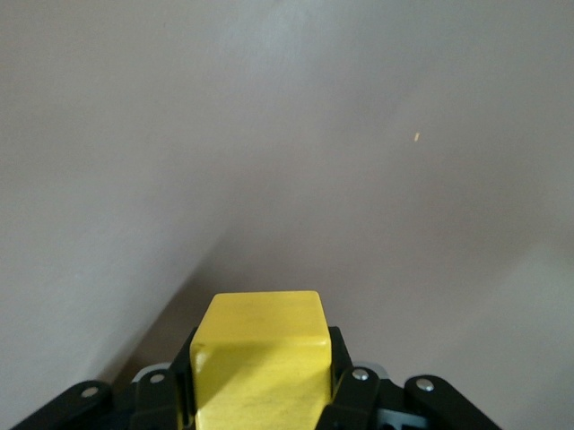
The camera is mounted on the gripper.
**Question:** how far away is the spot at pixel (x=550, y=236) from the camera in this shot
(Unit: cm)
**Answer:** About 43.5 cm

**Question:** What's the spatial distance between the spot at pixel (x=473, y=202) and the spot at pixel (x=338, y=279)? (Unit: cm)
**Answer:** About 18.4 cm

**Question:** the depth at the spot at pixel (x=473, y=202)? (Unit: cm)
**Answer:** About 40.9 cm

**Question:** How much farther off is the spot at pixel (x=535, y=363) than the spot at pixel (x=338, y=279)? (Unit: cm)
**Answer:** About 7.7 cm

**Question:** What's the camera's distance to the spot at pixel (x=220, y=303)? (Unit: cm)
**Answer:** About 15.9 cm

**Question:** Verify: the spot at pixel (x=150, y=255) has smaller depth from the camera than the spot at pixel (x=274, y=327). (Y/N)
**Answer:** N

